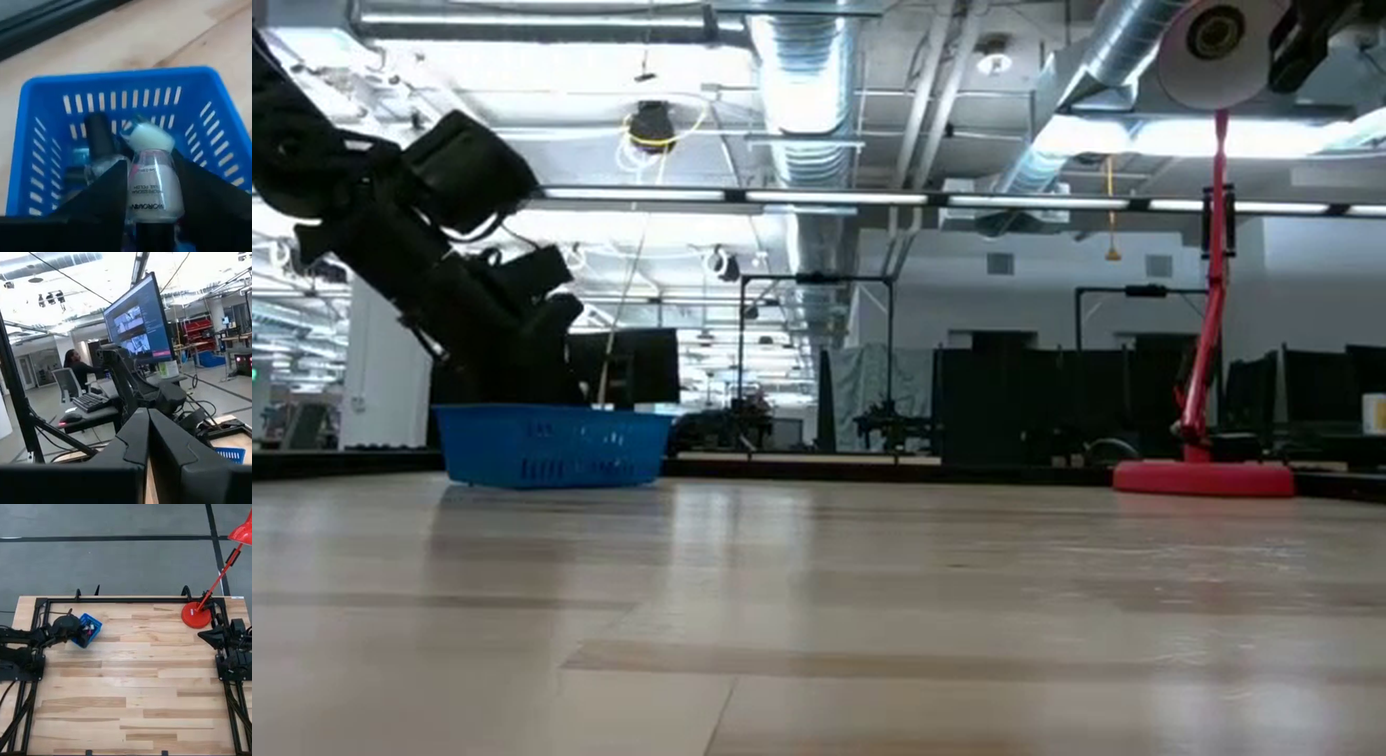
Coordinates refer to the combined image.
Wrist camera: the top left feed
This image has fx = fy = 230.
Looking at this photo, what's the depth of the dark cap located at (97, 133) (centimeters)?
13.6 cm.

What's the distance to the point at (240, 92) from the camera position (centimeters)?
Depth: 20.4 cm.

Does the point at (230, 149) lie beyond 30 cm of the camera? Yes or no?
No.

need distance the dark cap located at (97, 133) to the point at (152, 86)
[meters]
Approximately 0.043 m.

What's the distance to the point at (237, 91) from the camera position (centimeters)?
Roughly 20.5 cm from the viewpoint.

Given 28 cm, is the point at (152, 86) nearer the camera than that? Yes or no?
Yes.

